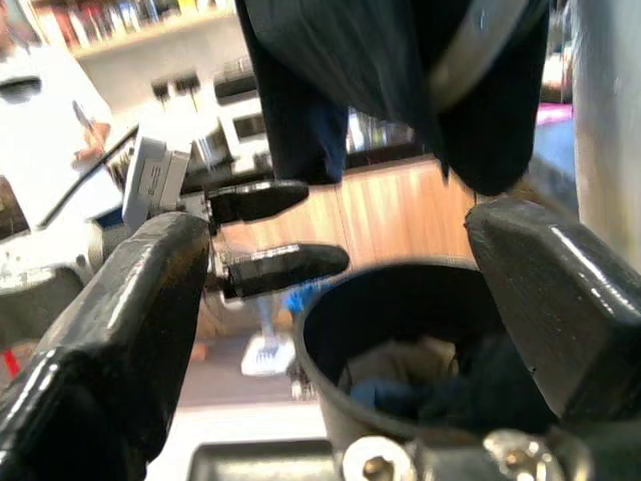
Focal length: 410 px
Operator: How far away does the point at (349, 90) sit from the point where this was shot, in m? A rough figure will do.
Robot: 0.47 m
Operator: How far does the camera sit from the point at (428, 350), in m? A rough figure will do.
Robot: 0.54 m
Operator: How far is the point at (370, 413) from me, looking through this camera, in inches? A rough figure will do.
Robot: 12 in
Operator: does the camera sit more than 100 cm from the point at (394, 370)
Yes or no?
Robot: no
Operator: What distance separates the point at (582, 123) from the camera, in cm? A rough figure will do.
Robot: 34 cm
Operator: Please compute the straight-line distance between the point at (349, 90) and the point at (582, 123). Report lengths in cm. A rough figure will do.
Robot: 24 cm
